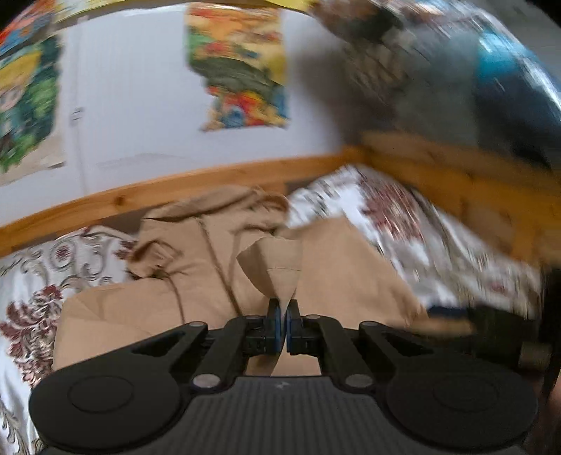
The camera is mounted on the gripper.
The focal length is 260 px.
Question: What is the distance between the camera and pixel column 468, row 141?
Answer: approx. 0.410 metres

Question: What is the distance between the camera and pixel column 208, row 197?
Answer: approx. 0.515 metres

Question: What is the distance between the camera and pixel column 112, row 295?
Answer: approx. 0.356 metres

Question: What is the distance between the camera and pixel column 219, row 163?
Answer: approx. 0.592 metres

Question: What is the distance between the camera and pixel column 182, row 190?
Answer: approx. 0.514 metres

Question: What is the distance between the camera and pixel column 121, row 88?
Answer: approx. 0.428 metres

